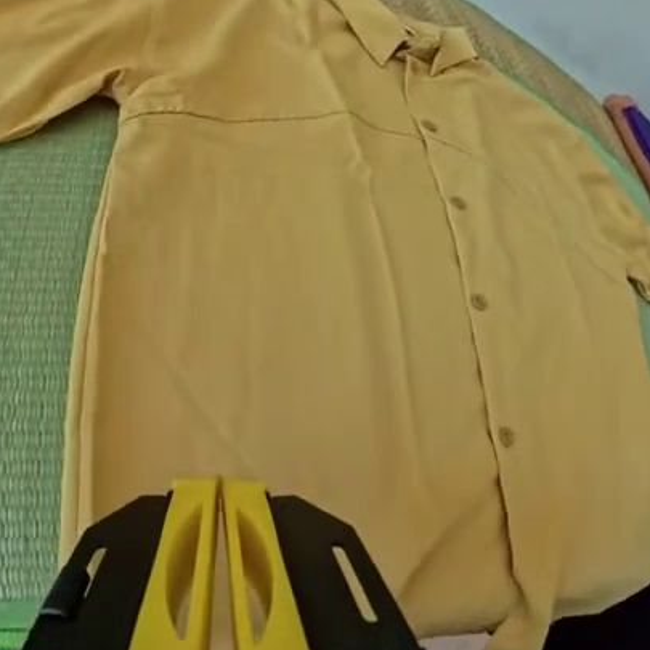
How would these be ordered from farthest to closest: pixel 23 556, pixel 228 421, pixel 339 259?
1. pixel 339 259
2. pixel 228 421
3. pixel 23 556

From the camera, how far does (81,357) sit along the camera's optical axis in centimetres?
26.1

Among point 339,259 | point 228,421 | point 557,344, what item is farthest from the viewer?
point 557,344

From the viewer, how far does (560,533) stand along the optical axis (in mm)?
399

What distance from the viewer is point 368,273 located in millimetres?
405

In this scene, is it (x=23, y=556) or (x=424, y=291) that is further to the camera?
(x=424, y=291)

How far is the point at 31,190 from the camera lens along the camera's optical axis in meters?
0.312

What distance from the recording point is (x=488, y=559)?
346 mm

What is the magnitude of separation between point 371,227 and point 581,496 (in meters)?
0.351

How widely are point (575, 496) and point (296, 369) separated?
33.9 cm

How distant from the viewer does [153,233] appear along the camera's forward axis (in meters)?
0.326

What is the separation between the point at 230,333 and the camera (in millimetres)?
320

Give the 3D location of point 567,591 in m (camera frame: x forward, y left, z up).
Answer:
(0.381, -0.268, -0.243)

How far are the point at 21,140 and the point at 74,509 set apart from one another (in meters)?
0.314

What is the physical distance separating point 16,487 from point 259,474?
0.158m

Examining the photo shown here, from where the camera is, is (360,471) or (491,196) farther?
(491,196)

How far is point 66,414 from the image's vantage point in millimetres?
245

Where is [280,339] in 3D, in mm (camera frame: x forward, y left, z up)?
(336, 33, -10)

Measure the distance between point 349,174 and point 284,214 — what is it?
0.097m

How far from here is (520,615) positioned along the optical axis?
13.40 inches

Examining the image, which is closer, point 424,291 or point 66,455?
point 66,455

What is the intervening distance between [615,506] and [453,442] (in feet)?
0.913

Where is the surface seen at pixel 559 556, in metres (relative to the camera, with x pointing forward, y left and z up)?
(0.387, -0.249, -0.205)
